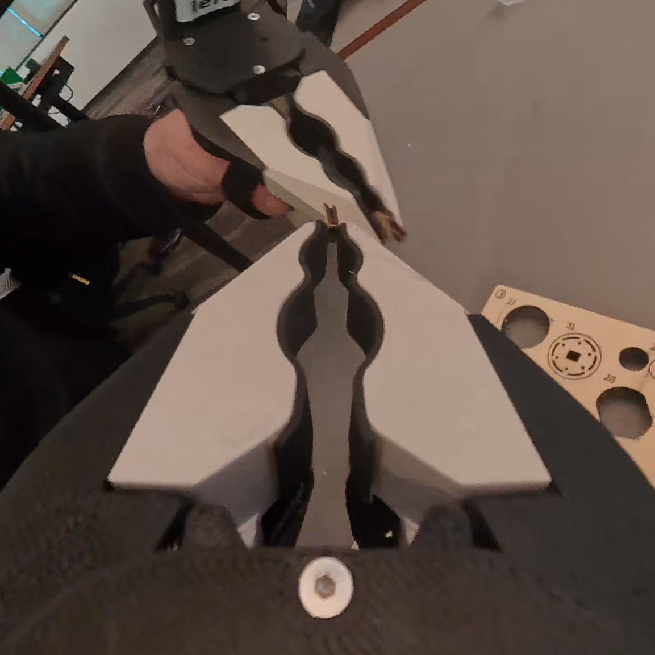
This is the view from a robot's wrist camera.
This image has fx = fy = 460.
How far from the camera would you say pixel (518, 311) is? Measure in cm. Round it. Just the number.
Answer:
22
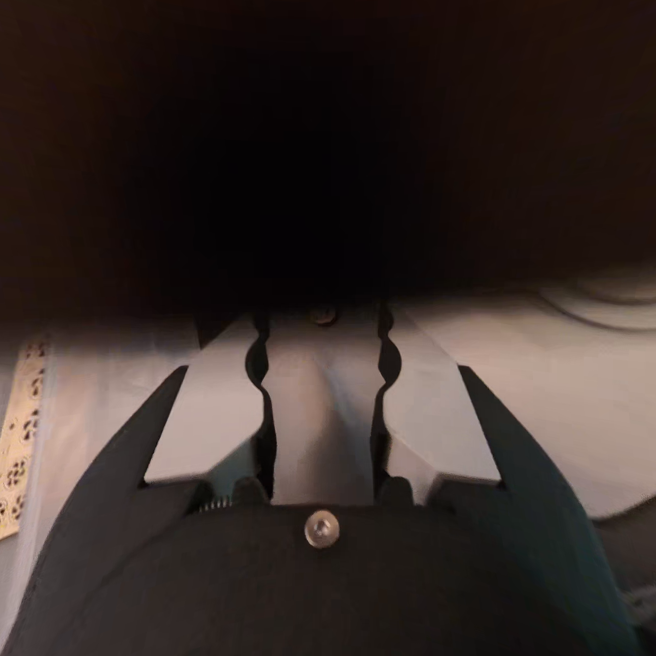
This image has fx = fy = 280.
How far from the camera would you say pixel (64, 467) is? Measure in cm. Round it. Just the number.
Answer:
19
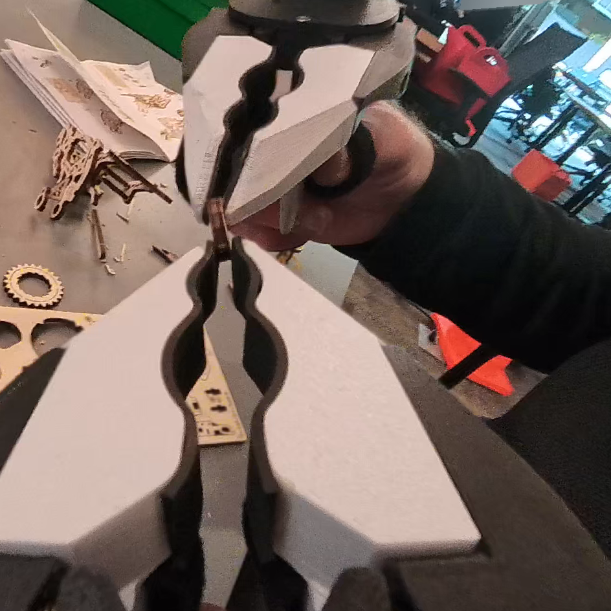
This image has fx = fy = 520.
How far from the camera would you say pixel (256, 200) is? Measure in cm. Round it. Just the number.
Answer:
15
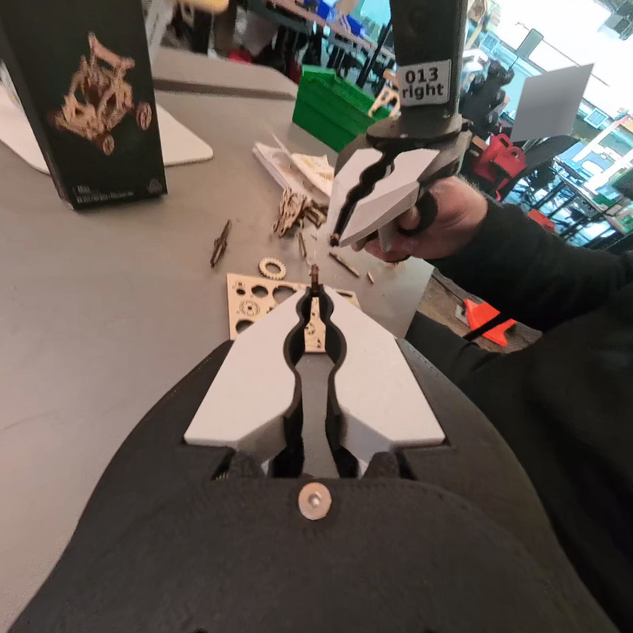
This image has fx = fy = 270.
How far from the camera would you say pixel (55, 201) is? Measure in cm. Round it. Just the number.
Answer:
25
